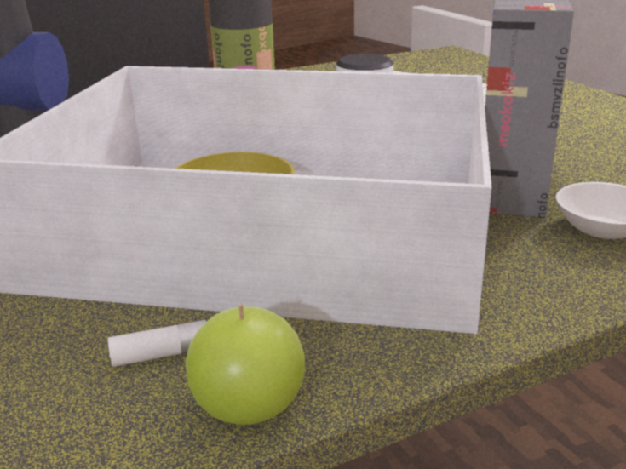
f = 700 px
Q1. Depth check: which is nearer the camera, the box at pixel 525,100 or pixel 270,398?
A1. Pixel 270,398

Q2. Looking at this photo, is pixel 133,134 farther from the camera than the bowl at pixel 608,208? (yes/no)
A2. Yes

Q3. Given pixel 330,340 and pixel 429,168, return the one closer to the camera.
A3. Pixel 330,340

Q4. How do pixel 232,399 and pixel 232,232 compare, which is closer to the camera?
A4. Pixel 232,399

